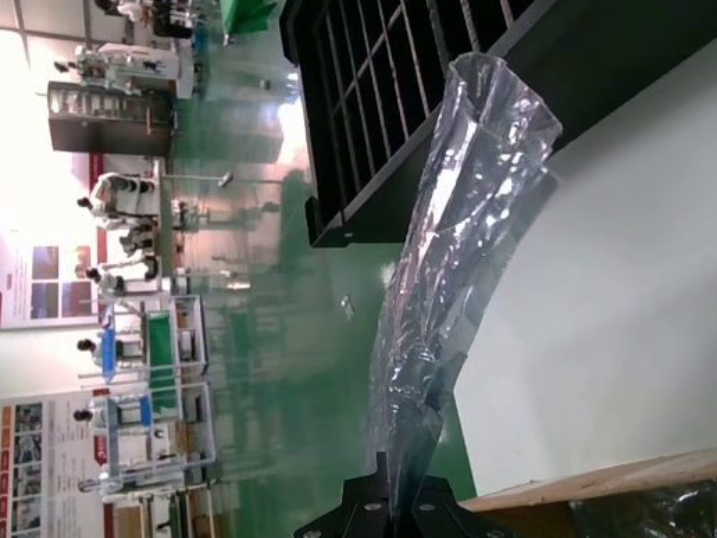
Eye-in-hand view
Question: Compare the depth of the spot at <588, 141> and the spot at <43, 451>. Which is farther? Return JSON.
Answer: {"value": "spot at <43, 451>"}

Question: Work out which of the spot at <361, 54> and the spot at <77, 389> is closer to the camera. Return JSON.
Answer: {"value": "spot at <361, 54>"}

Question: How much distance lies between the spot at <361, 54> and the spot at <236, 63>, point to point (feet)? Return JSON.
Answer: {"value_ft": 16.4}

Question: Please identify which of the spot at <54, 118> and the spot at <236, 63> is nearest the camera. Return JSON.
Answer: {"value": "spot at <236, 63>"}

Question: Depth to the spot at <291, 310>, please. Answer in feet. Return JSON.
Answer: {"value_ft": 12.5}

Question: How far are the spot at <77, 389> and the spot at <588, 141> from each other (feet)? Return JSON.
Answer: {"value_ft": 23.5}

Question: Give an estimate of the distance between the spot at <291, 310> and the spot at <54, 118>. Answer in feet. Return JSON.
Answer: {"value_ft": 16.2}

